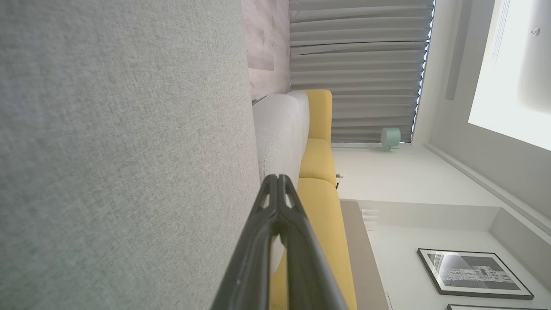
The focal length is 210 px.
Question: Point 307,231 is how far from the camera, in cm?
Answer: 7.0cm.

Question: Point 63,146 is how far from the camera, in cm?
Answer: 8.8cm.

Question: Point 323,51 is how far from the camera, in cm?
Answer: 323.0cm.

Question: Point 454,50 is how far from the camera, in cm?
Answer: 279.4cm.

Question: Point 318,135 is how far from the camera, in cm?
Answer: 285.5cm.

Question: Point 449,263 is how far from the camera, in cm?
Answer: 156.3cm.

